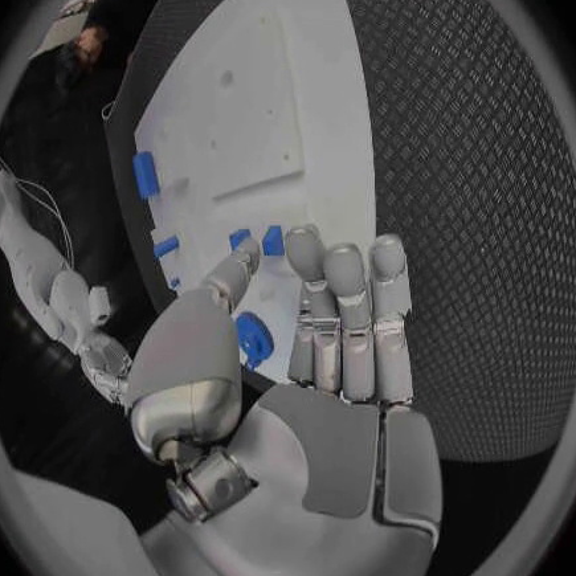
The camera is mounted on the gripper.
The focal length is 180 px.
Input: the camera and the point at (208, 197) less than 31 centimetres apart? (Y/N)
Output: Y.
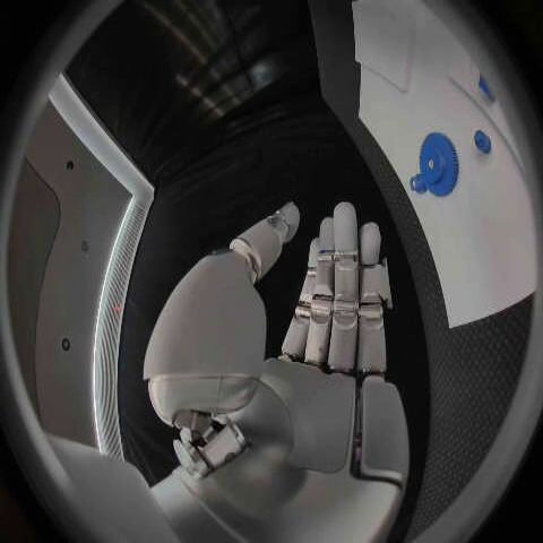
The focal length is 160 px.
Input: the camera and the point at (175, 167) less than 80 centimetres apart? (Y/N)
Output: N.
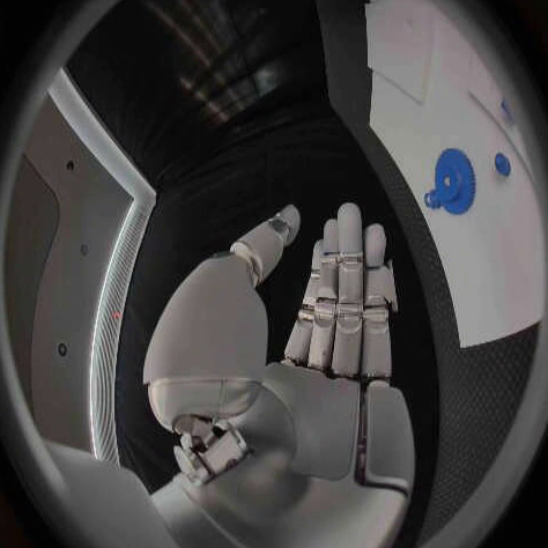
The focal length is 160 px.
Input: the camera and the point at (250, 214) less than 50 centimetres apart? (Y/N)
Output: N.
